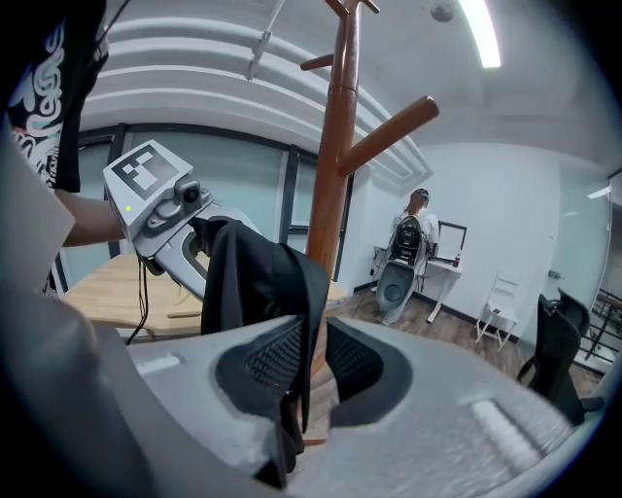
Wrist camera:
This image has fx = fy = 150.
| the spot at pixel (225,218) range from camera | 157 millimeters |
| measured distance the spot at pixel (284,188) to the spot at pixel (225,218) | 1489 millimeters |
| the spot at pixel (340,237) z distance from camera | 2118 millimeters |
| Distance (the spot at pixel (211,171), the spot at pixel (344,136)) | 1492 millimeters |
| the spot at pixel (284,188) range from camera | 1506 millimeters |
